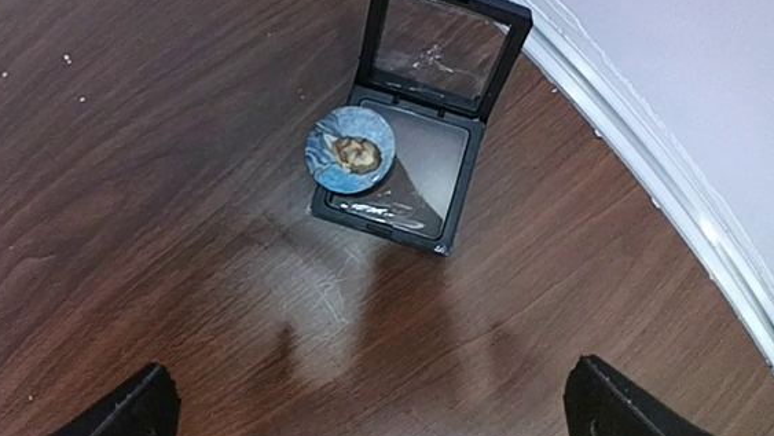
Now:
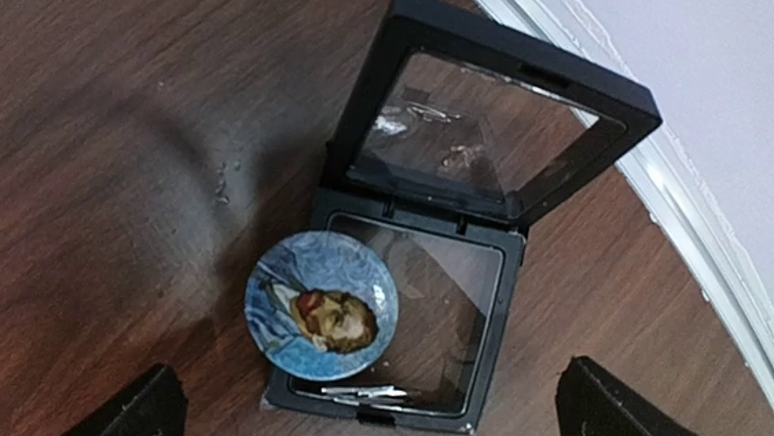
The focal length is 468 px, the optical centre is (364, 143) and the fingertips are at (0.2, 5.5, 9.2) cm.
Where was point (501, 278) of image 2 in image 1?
[467, 147]
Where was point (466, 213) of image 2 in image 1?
[445, 106]
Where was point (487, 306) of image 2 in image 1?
[457, 164]
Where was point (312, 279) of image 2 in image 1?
[346, 130]
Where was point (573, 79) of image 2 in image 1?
out of view
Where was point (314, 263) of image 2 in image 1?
[347, 121]
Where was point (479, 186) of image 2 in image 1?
[453, 92]
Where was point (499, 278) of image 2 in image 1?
[466, 147]
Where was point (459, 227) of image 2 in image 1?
[440, 113]
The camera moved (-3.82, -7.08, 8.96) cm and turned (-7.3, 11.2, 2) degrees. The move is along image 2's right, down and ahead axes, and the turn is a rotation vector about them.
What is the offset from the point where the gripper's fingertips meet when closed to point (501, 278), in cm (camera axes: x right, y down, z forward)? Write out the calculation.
In image 1: (467, 147)
Lens distortion: small
With the camera's turn undone = (467, 147) rotated by (7.3, -11.2, -2) degrees = (373, 86)
Shift in y = 86 - 278 = -192 px
Pixels from centre = 86 - 143 = -57 px
Depth = (focal length * move down - pixels from centre * move ahead) / shift = (468 * (-7.08) - (-57) * 8.96) / (-192) = (-3313.44 - (-510.72)) / (-192) = -2802.72 / (-192) = 14.6 cm
Right of the camera: about 4.5 cm
Down from the camera: about 4.5 cm
From the fingertips = (right, down, depth) - fingertips = (4.5, 4.5, 14.6) - (0.2, 5.5, 9.2) = (4.3, -1.0, 5.4) cm
Between the fingers? no
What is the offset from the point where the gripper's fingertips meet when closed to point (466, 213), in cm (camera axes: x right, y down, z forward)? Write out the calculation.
In image 1: (445, 106)
Lens distortion: small
With the camera's turn undone = (445, 106) rotated by (7.3, -11.2, -2) degrees = (351, 45)
Shift in y = 45 - 213 = -168 px
Pixels from centre = 45 - 143 = -98 px
Depth = (focal length * move down - pixels from centre * move ahead) / shift = (468 * (-7.08) - (-98) * 8.96) / (-168) = (-3313.44 - (-878.08)) / (-168) = -2435.36 / (-168) = 14.5 cm
Right of the camera = (x - centre x) * depth / focal length = (466 - 364) * 14.5 / 468 = 3.2 cm
Down from the camera = (y - centre y) * depth / focal length = (213 - 143) * 14.5 / 468 = 2.2 cm
From the fingertips = (right, down, depth) - fingertips = (3.2, 2.2, 14.5) - (0.2, 5.5, 9.2) = (3.0, -3.3, 5.3) cm
Between the fingers? no
